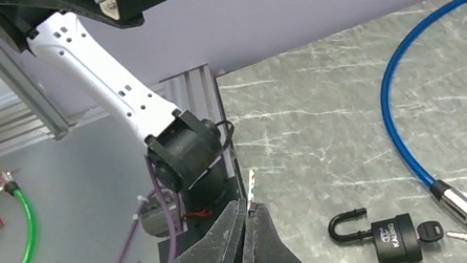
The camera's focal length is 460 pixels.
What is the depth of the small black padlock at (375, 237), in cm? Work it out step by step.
Real size ≈ 10.9 cm
Opposite edges: (329, 232), (418, 243)
Size in pixels = √((418 - 329)² + (243 - 232)²) = 90 px
Depth = focal length · real size / size in pixels = 460 · 10.9 / 90 = 55.7 cm
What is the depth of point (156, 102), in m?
0.548
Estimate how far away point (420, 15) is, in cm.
78.9
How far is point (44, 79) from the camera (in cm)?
77.7
